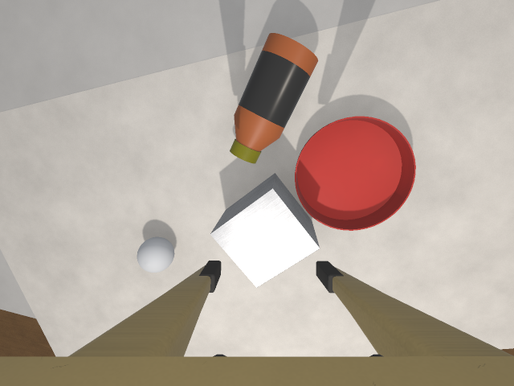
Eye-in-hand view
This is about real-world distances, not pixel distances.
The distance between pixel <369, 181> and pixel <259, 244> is 14.0 cm.
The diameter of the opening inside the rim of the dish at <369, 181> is 11.5 cm.
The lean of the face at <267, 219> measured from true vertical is 90 deg.
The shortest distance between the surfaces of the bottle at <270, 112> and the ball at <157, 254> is 14.0 cm.
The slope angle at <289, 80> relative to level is 24 deg.
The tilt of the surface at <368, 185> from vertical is 90 deg.
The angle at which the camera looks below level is 73 deg.
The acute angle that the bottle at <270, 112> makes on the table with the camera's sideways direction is 64 deg.
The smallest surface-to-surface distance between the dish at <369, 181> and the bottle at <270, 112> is 2.6 cm.
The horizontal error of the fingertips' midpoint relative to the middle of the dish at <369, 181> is 8.7 cm.
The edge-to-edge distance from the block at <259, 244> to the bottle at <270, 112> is 2.4 cm.
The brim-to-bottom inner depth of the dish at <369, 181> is 2.2 cm.
